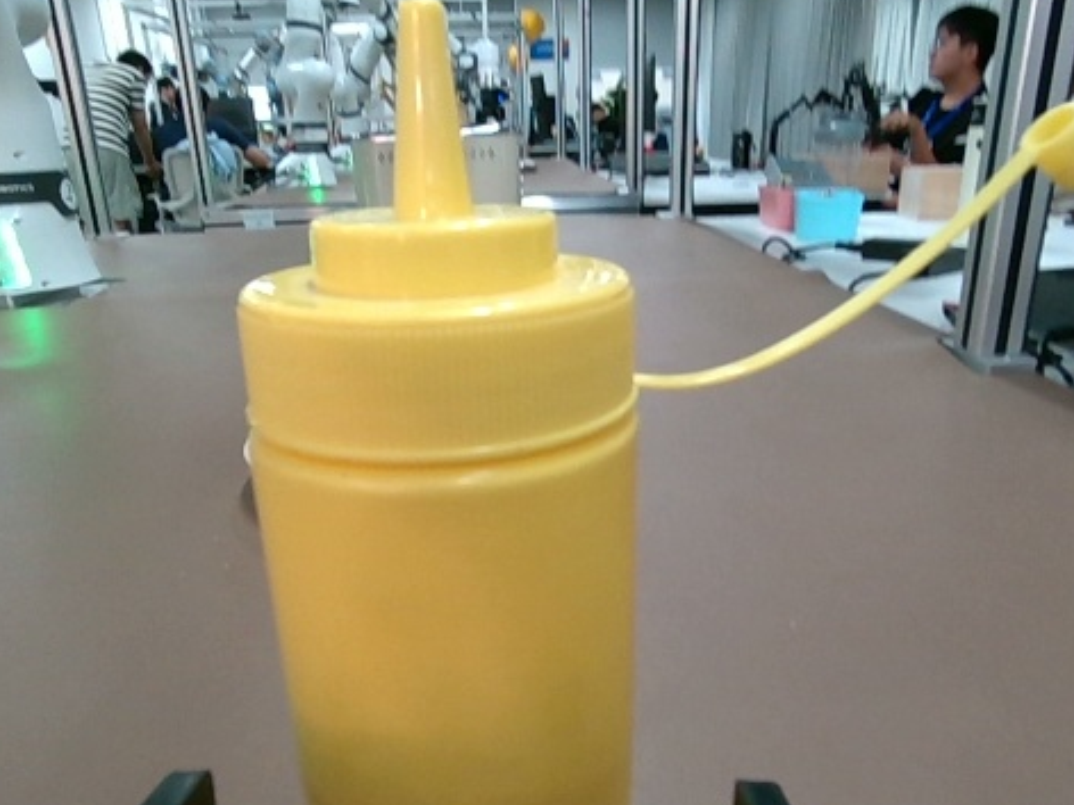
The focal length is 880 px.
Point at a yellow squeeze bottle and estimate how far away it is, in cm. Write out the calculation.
Pixel: (444, 612)
Edge pixels: (261, 526), (635, 501)
Size in pixels = sqrt((635 - 261)**2 + (526 - 501)**2) = 375 px
Real size ~ 5.6 cm
Distance from the camera = focal length * real size / size in pixels = 880 * 5.6 / 375 = 13.1 cm
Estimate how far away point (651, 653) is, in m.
0.325
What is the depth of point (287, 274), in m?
0.129
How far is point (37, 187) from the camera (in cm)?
106.3
